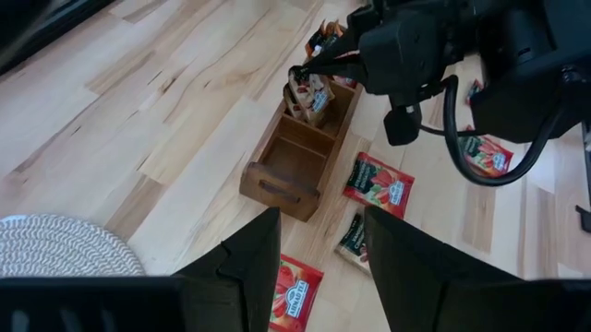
Viewing the camera frame through a mirror by mistake, on which side of the gripper would the round woven grey-white disc at column 54, row 245 seem to be, left or right?

right

To swap the round woven grey-white disc at column 54, row 245 and the red sachet at column 379, row 187, which way should someone at the camera slide the round woven grey-white disc at column 54, row 245, left or right?

right

From the camera's view, is it false that the red sachet at column 379, row 187 is to the left of the gripper?

yes

